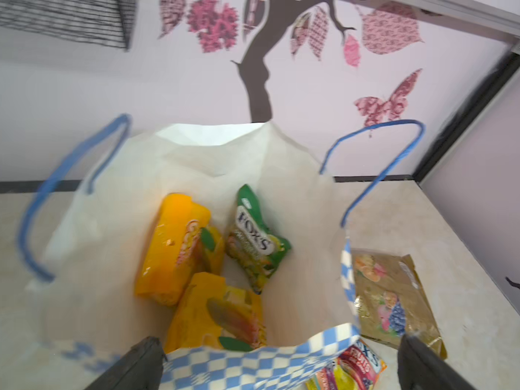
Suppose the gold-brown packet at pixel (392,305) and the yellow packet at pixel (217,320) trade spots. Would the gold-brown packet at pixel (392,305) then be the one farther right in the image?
no
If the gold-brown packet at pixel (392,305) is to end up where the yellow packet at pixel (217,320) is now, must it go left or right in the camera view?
left
